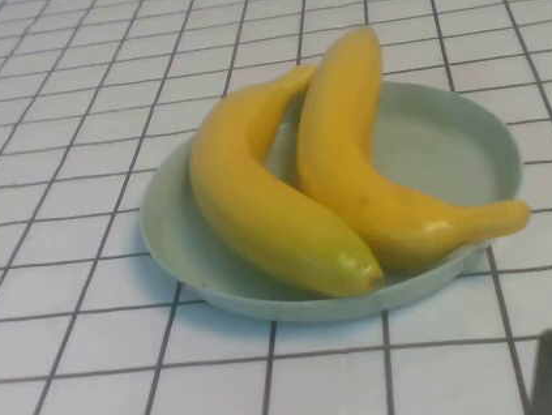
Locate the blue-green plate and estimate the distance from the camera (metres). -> (452,141), 0.438 metres
